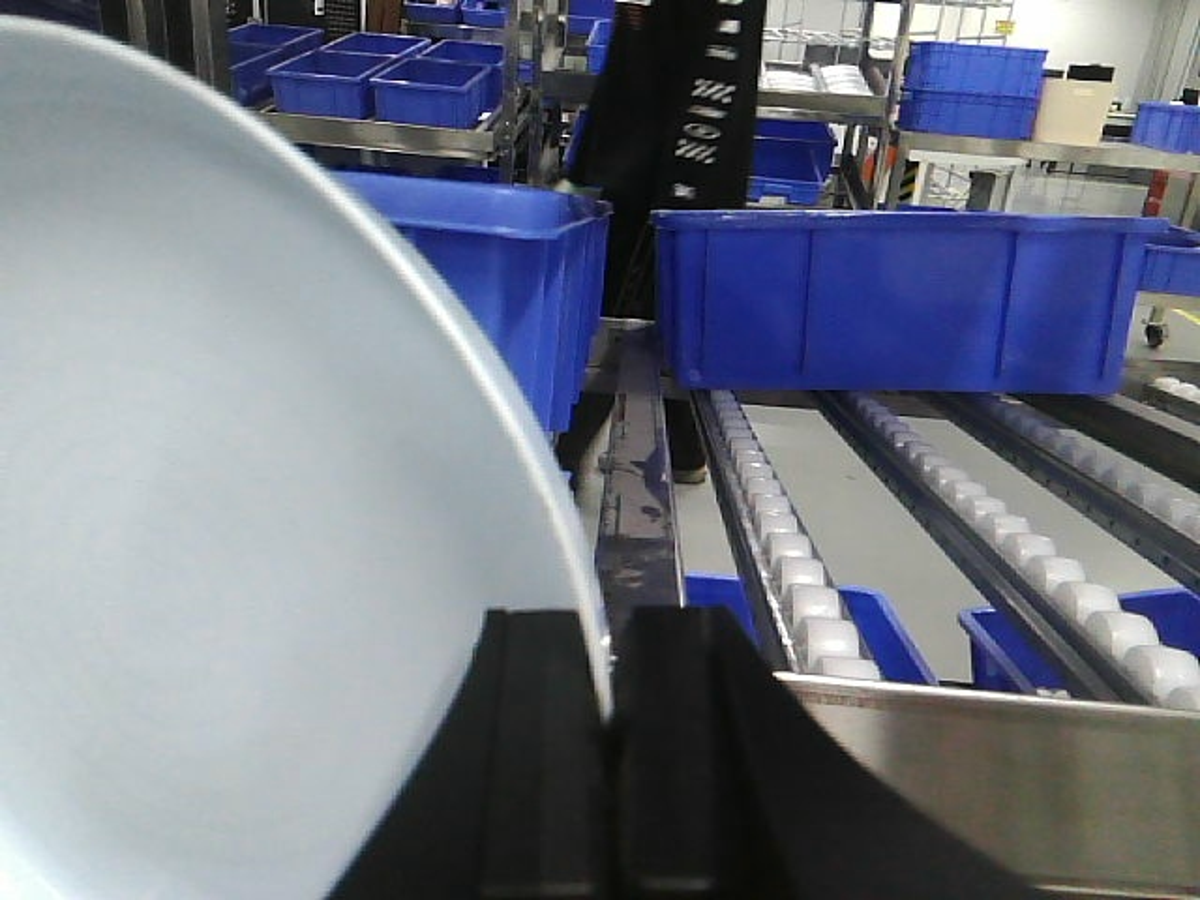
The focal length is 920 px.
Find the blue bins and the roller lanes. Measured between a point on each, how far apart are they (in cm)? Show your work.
Blue bins: pixel (900, 293), depth ≈ 90.4 cm
Roller lanes: pixel (807, 600), depth ≈ 43.4 cm
Offset across the image ≈ 28.5 cm
Depth offset = 90.4 - 43.4 = 47.0 cm
Total distance = √(offset across the image² + depth offset²) = √(28.5² + 47.0²) = 55.0 cm
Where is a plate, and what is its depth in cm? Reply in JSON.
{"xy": [246, 525], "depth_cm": 16.1}
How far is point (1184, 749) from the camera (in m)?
0.306
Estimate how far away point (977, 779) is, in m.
0.315
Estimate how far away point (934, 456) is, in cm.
70.6
